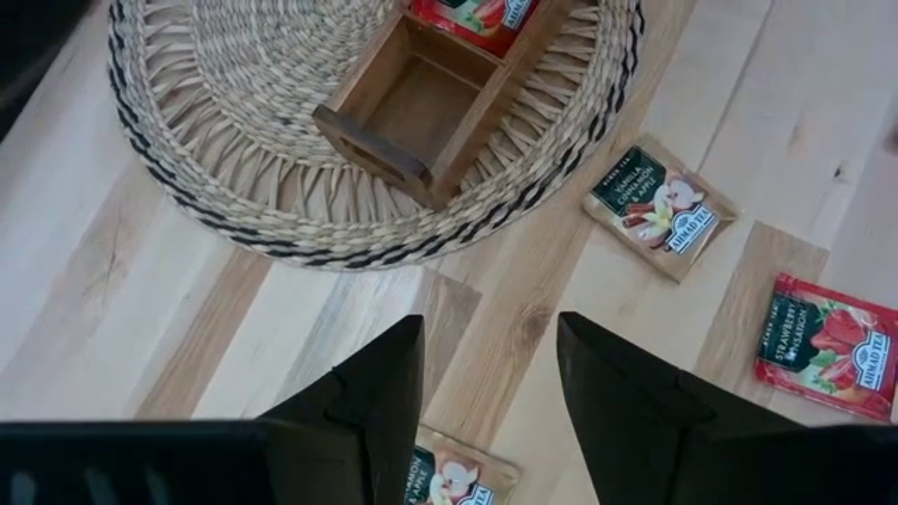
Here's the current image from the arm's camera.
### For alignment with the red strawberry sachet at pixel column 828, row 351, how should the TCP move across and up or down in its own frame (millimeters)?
right by 207 mm, down by 85 mm

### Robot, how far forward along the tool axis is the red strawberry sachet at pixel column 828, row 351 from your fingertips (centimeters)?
around 13.0 cm

